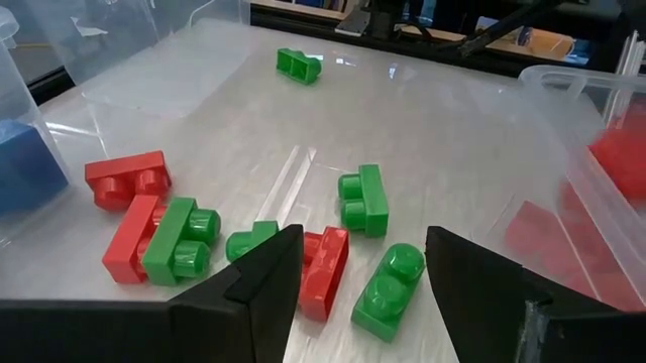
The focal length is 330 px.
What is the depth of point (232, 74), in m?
0.491
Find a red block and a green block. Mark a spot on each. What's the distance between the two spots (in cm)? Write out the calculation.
Red block: pixel (325, 270), depth: about 23.4 cm
Green block: pixel (388, 287), depth: about 22.0 cm
Difference in the image plane: about 4.3 cm
Depth difference = 23.4 - 22.0 = 1.4 cm
Total distance = sqrt(difference in the image plane^2 + depth difference^2) = sqrt(4.3^2 + 1.4^2) = 4.5 cm
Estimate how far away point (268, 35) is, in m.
0.605
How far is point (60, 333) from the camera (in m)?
0.036
